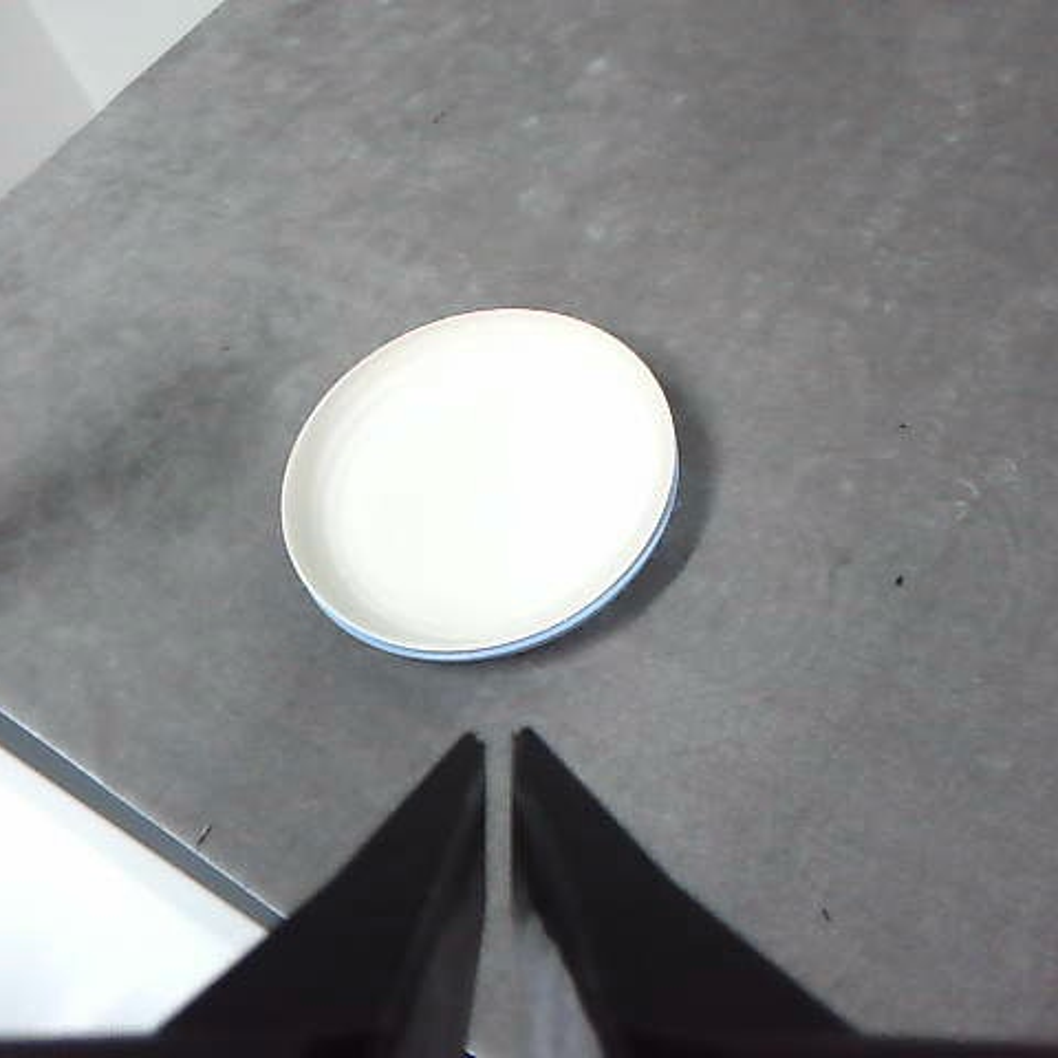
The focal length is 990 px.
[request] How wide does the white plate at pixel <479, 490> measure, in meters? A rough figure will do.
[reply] 0.20 meters
